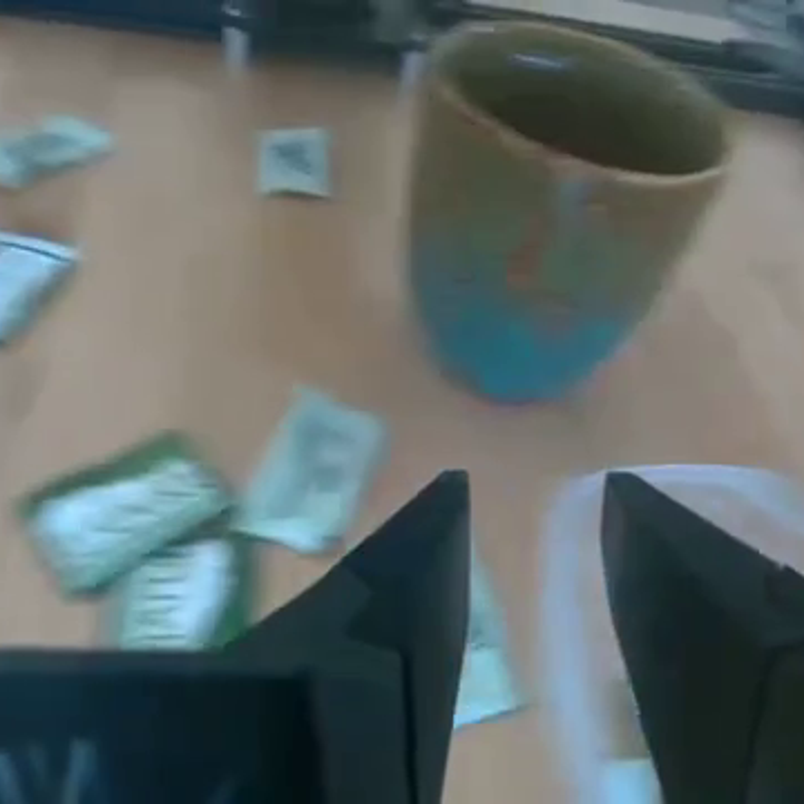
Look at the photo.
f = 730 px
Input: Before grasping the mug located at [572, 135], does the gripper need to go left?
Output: No
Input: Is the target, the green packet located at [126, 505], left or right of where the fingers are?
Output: Left
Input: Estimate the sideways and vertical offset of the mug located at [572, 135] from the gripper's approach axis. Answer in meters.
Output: Right by 0.025 m, up by 0.054 m
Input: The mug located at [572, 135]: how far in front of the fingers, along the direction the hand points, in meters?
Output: 0.184 m
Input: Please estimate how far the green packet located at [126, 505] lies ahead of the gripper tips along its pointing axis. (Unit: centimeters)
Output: 9.7 cm
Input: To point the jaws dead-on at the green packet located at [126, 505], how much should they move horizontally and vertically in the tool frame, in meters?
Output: Left by 0.116 m, down by 0.051 m
